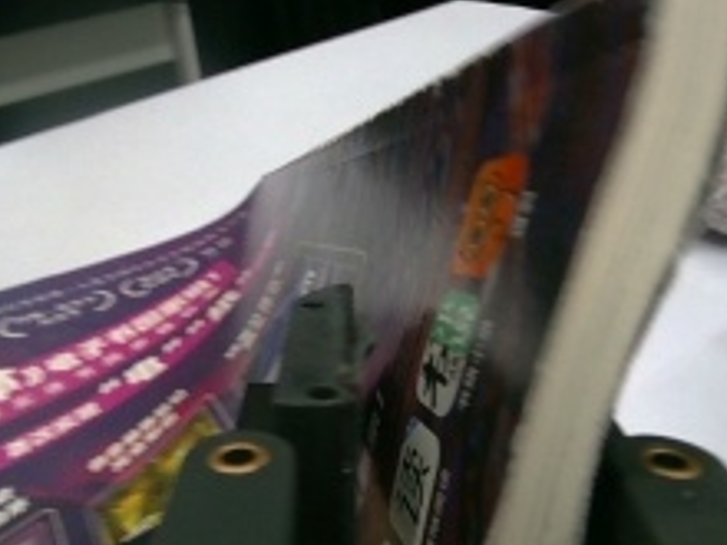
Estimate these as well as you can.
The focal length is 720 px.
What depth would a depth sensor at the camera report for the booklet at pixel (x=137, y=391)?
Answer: 8.7in
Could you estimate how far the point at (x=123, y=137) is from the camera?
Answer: 16.0in
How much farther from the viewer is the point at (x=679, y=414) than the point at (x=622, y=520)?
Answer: 5.6in
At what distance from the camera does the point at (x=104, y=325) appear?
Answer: 9.8in
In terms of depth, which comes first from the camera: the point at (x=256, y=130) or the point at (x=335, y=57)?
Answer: The point at (x=256, y=130)
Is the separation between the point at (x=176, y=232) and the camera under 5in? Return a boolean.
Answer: False
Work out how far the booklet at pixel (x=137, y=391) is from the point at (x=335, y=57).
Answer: 13.5in
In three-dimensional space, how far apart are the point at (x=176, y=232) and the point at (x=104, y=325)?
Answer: 2.8in
